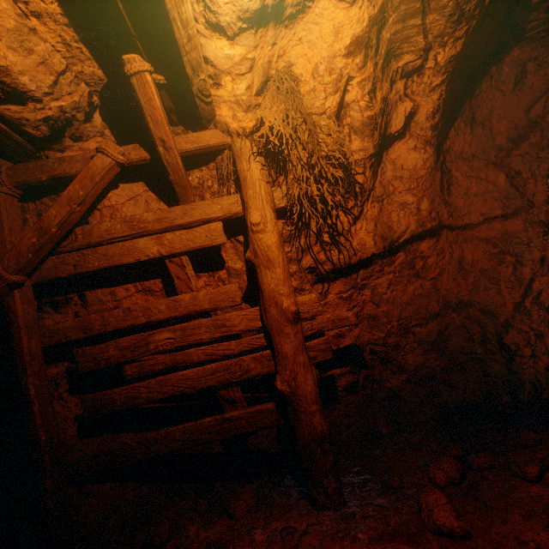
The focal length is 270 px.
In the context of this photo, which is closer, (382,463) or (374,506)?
(374,506)

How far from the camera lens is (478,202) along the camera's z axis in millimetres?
3791

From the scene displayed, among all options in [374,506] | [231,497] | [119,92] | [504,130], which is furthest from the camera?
[504,130]

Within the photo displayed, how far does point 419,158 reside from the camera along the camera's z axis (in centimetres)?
338

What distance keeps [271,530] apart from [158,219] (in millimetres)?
3205

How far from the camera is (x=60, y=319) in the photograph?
3.20m

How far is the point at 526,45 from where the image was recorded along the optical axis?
3412 millimetres

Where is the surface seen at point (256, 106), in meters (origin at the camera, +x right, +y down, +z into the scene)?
(-0.19, -1.72, 2.82)

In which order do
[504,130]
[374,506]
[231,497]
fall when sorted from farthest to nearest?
1. [504,130]
2. [231,497]
3. [374,506]

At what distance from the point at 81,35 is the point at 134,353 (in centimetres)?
286

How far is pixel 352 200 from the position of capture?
334 cm

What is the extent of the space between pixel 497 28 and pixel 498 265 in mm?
2843

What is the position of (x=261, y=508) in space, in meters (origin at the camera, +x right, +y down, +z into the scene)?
(-0.14, 2.40, 2.82)

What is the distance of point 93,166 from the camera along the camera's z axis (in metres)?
2.71

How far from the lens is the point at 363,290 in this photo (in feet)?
11.8

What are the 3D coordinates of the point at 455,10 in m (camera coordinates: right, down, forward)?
(1.63, -2.37, 2.46)

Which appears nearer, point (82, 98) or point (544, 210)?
point (82, 98)

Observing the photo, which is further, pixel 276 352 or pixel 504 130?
pixel 504 130

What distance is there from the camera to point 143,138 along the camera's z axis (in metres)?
3.22

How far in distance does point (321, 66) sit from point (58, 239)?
3.12 metres

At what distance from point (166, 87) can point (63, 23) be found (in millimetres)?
792

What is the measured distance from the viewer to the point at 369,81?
2779mm

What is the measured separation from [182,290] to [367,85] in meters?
2.89
